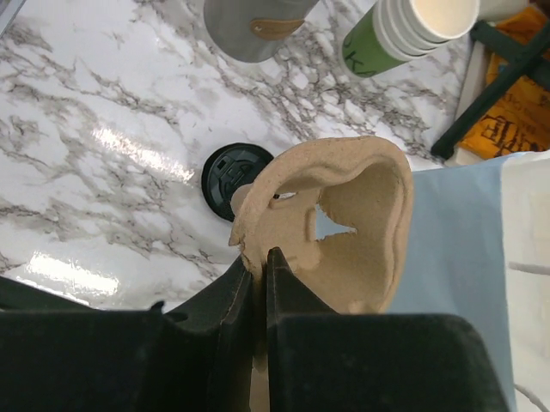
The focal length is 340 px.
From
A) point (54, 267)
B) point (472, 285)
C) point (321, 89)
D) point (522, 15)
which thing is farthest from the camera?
point (522, 15)

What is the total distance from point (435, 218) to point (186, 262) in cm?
27.5

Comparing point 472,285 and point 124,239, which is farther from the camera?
point 124,239

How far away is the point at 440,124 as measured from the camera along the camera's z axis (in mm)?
533

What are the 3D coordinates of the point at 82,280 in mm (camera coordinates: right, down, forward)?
(-211, 76, 360)

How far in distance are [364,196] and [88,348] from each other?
152 millimetres

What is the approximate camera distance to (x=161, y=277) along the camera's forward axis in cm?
38.8

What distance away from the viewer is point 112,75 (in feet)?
1.206

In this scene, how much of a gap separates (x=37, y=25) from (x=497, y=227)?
45.3cm

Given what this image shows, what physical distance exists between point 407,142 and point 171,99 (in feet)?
1.129

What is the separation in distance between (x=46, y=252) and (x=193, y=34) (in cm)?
29.5

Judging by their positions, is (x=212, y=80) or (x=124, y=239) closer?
(x=124, y=239)

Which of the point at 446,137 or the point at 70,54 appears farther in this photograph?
the point at 446,137

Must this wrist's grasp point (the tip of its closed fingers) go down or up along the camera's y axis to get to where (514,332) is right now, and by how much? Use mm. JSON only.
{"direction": "down", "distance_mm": 58}

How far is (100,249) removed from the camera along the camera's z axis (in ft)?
1.200

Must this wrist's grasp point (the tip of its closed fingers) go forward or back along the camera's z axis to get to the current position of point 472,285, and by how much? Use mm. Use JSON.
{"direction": "forward", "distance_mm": 73}

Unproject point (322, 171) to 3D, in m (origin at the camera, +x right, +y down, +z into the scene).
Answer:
(0.017, -0.014, 0.125)

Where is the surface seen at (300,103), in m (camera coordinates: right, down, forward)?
(0.031, -0.142, 0.447)

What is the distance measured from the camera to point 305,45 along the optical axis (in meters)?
0.449

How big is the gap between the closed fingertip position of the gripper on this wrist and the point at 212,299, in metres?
0.064

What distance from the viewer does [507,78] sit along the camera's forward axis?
43.8cm

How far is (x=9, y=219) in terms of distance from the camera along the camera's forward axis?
0.337m

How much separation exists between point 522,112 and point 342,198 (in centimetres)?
49.1

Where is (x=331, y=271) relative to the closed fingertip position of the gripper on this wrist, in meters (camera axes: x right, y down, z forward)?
(0.036, 0.016, 0.039)

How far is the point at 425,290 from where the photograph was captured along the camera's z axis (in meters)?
0.261

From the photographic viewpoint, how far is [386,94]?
0.496 meters

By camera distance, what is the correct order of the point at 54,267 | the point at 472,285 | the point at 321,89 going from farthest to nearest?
the point at 321,89 → the point at 54,267 → the point at 472,285
